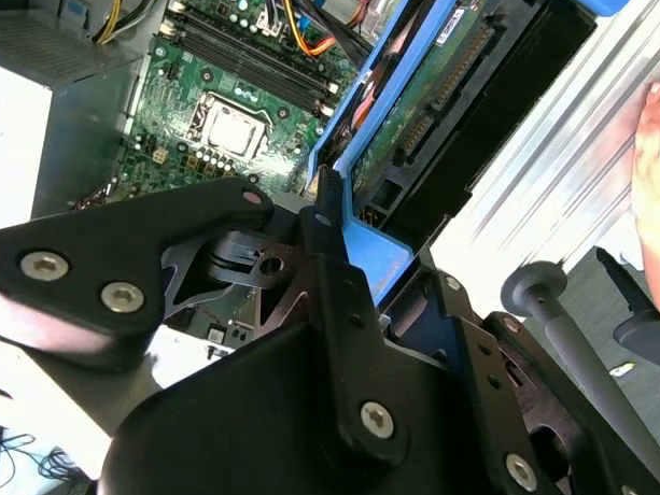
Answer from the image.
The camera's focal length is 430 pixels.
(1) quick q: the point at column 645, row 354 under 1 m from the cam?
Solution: Yes
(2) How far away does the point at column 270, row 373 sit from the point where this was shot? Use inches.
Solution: 2.8 in
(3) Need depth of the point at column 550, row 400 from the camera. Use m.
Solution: 0.099 m
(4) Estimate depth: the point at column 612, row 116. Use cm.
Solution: 42.2 cm
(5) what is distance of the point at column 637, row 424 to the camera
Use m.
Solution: 0.436 m
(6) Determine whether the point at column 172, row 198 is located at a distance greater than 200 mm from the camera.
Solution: No
